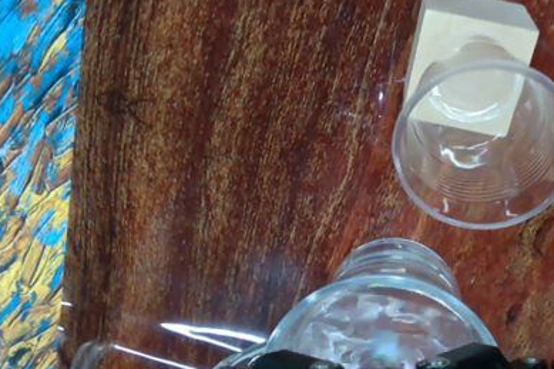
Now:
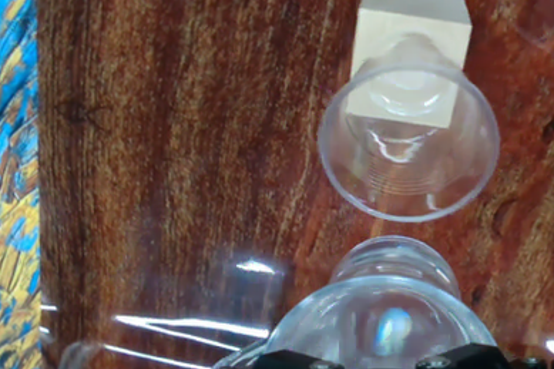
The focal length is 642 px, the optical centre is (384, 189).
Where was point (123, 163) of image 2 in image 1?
[161, 158]
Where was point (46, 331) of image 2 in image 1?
[63, 329]
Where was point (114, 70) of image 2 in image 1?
[160, 62]
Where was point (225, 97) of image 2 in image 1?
[271, 96]
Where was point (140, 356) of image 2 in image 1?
[160, 361]
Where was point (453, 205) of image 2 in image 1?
[527, 214]
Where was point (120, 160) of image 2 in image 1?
[158, 155]
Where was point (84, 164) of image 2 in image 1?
[121, 158]
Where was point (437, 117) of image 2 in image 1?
[496, 125]
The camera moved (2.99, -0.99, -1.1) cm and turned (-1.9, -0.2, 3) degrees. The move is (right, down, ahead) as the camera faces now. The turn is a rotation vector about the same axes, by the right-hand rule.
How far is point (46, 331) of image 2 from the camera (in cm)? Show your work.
Match in image 1: (63, 329)
Lens distortion: small
Without the rotation = (63, 329) rotated by (1.9, 0.2, -3) degrees = (75, 323)
Parallax in x = 75 - 46 = 29 px
Pixels from centre = 75 - 384 = -309 px
Depth = (focal length * move right - pixels from centre * move ahead) / parallax = (642 * 2.99 - (-309) * (-1.1)) / 29 = (1919.58 - 339.9) / 29 = 1579.68 / 29 = 54.5 cm
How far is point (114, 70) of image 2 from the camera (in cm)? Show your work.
Match in image 1: (160, 62)
Lens distortion: small
Without the rotation = (160, 62) rotated by (1.9, 0.2, -3) degrees = (154, 52)
Parallax in x = 154 - 114 = 40 px
Pixels from centre = 154 - 384 = -230 px
Depth = (focal length * move right - pixels from centre * move ahead) / parallax = (642 * 2.99 - (-230) * (-1.1)) / 40 = (1919.58 - 253) / 40 = 1666.58 / 40 = 41.7 cm
